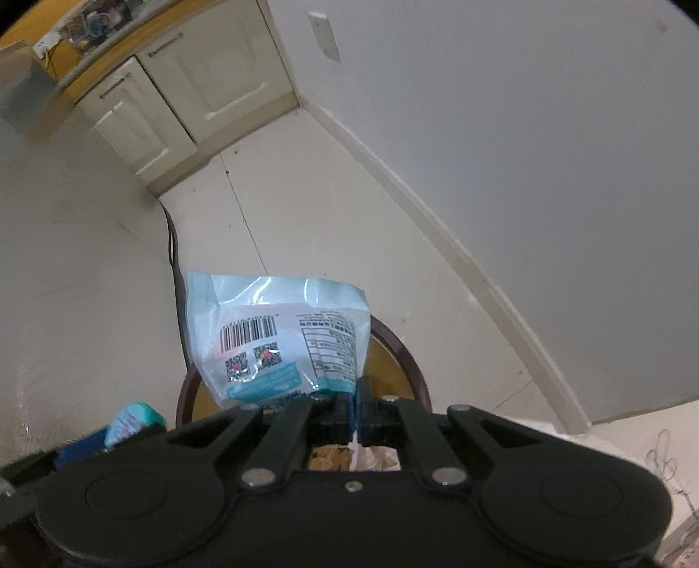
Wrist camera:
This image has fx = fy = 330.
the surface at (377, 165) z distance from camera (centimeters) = 63.5
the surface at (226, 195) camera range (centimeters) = 79.2
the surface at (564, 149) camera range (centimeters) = 20.8
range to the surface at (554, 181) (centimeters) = 24.1
